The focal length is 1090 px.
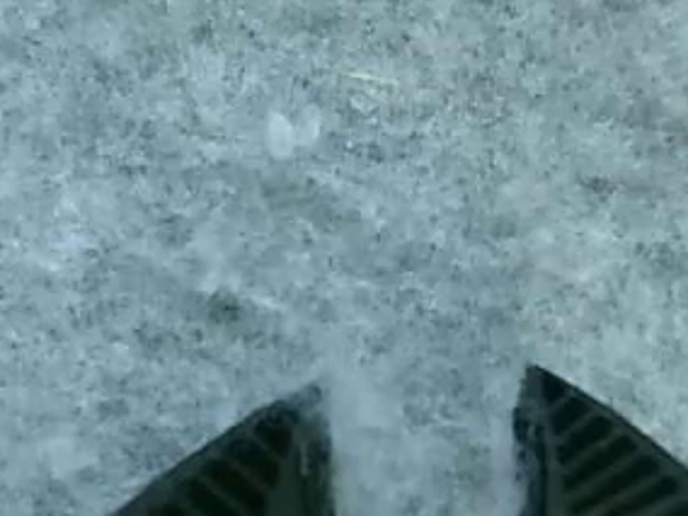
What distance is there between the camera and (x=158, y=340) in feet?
0.438

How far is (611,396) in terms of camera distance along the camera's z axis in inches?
5.07

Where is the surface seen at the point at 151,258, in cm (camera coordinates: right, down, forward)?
(-2.3, 0.0, 13.4)

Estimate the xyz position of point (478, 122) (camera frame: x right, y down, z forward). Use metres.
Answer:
(0.016, -0.016, 0.131)

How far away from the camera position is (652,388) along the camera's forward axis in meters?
0.128

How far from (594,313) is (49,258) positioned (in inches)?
2.61

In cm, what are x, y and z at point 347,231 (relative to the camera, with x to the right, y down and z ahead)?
(0.0, -0.3, 13.2)

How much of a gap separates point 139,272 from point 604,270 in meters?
0.056

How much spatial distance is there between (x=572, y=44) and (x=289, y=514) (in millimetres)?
64

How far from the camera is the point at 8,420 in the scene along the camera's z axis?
0.135 metres

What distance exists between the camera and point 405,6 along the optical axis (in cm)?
13.3

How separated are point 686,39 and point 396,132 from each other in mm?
37

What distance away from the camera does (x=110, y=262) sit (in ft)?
0.441

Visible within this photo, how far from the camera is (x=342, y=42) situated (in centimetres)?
13.3

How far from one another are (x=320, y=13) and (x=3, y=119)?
0.041 meters

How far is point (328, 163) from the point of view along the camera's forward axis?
13.2cm

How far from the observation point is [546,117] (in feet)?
0.428

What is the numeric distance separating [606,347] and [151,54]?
6.6 centimetres
